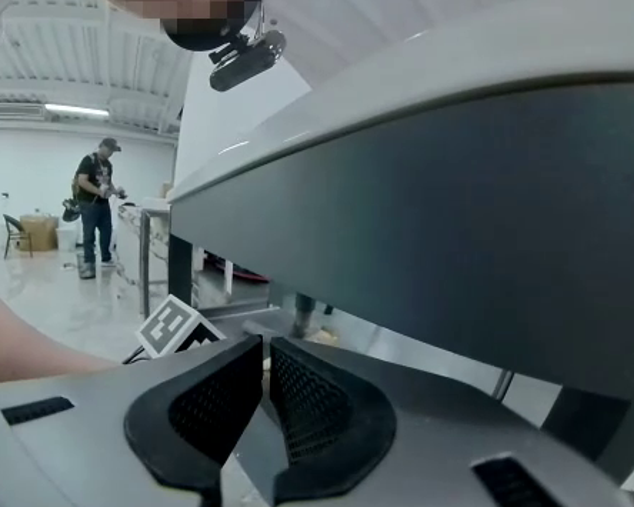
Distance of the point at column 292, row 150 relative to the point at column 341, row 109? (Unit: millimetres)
42 millimetres

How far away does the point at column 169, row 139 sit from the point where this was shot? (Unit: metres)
3.32 metres

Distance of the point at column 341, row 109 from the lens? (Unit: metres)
0.09 metres

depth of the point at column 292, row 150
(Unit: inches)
5 inches

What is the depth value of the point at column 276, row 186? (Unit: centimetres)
13 centimetres

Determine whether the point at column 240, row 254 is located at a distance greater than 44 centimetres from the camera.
no

